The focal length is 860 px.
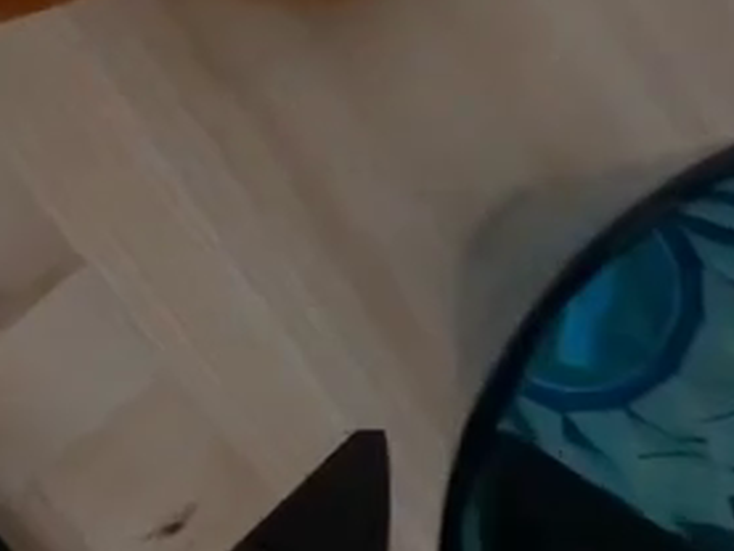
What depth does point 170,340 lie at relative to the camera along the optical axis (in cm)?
25.4

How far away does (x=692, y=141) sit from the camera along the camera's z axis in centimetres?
23.9

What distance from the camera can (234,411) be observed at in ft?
0.844

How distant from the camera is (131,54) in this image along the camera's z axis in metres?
0.238

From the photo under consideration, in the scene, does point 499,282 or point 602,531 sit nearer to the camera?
point 602,531

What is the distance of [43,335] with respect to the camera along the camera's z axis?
29.2cm

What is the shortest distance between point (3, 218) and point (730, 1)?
23.0cm

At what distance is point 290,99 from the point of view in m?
0.239

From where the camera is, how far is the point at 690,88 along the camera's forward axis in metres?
0.237

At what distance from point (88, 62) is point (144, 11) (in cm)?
2.1

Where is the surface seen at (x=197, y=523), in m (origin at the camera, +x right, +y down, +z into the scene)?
(-0.061, 0.089, 0.302)

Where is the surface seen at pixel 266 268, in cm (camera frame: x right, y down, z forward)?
(-2.9, -0.2, 24.8)

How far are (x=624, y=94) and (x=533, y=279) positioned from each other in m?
0.056

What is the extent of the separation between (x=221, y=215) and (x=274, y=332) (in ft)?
0.121

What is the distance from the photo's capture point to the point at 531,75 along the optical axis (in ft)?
0.776

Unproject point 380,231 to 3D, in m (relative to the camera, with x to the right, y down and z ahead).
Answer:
(0.004, -0.012, 0.245)

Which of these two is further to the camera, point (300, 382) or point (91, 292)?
point (91, 292)

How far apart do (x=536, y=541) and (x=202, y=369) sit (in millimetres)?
189

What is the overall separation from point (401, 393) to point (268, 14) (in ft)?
0.370

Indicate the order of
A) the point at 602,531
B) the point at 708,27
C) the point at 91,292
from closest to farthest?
the point at 602,531, the point at 708,27, the point at 91,292

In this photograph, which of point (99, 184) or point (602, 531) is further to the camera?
point (99, 184)

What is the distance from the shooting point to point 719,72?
0.236 m

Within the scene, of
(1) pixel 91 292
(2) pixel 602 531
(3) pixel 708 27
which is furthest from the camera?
(1) pixel 91 292
